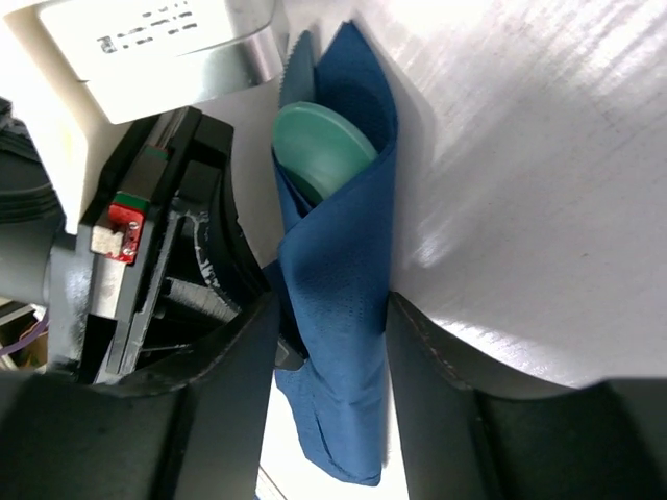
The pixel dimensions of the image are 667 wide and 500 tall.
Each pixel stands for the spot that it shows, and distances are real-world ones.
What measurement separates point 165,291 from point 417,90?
0.115 meters

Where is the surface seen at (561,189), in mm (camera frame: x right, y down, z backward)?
(56, -17, -101)

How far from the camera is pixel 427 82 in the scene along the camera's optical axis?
0.361 ft

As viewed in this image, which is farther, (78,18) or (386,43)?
(386,43)

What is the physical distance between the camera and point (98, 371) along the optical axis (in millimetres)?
151

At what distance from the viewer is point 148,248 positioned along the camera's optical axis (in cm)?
10.9

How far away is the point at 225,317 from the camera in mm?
166

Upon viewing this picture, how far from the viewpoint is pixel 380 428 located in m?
0.190

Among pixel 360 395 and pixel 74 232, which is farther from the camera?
pixel 360 395

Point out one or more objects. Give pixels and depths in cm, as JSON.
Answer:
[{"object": "napkin", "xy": [339, 302], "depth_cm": 14.6}]

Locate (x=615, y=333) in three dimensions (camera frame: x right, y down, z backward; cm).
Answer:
(7.5, 2.1, -10.8)

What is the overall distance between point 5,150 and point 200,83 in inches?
2.99

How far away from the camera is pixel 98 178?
0.332 ft

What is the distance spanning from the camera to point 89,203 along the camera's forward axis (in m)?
0.101

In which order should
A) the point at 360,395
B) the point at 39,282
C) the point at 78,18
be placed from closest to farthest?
the point at 78,18
the point at 39,282
the point at 360,395

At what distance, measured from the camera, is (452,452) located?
2.60 inches

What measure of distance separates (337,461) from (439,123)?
17.3 centimetres

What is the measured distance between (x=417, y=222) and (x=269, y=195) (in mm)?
70
